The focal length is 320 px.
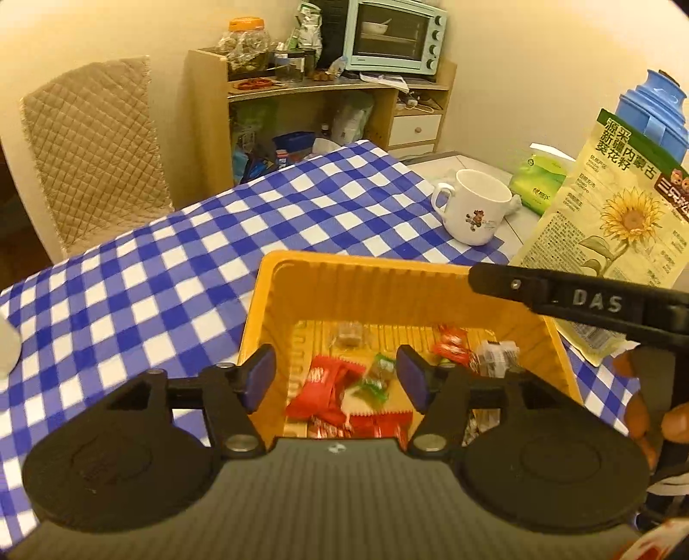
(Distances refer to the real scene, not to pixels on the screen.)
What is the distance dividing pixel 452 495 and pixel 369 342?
0.852 ft

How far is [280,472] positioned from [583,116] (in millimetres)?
1173

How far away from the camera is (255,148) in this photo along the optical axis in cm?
108.5

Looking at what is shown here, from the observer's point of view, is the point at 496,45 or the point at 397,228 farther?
the point at 496,45

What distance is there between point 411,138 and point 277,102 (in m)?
0.551

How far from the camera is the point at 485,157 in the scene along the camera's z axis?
110.2 centimetres

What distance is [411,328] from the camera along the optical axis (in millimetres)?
316

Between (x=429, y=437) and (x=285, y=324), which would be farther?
(x=285, y=324)

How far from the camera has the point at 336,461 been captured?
0.055 m

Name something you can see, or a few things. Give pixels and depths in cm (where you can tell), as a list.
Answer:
- toaster oven (392, 37): 90.9 cm
- green candy (379, 373): 26.1 cm
- tall sunflower-seed bag (615, 215)
- green tissue pack (538, 185): 50.3 cm
- blue container (650, 112)
- white mug (473, 206): 37.6 cm

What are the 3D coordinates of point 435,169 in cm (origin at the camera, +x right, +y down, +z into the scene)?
(19.6, -20.4, 59.2)

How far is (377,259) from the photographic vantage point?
0.947ft

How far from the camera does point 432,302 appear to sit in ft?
0.992

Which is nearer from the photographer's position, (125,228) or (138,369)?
(138,369)

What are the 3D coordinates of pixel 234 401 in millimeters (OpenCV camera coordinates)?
(-27, 34, 78)

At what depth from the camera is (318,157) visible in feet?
1.704

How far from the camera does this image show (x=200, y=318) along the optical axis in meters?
0.297

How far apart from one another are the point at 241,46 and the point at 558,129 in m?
1.049
